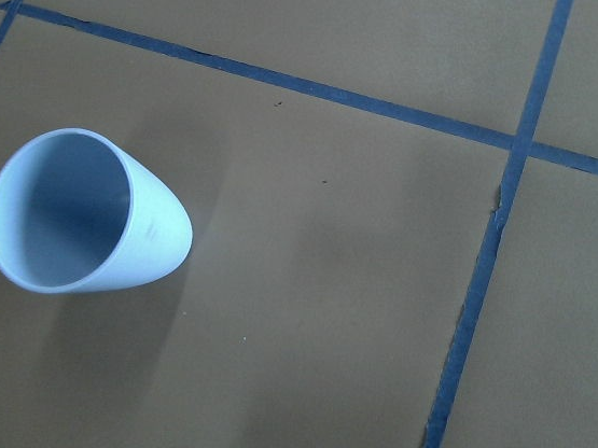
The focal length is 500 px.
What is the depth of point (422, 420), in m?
0.282
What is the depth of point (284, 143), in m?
0.335
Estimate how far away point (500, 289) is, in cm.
29.2
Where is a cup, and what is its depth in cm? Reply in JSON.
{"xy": [81, 221], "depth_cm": 30.4}
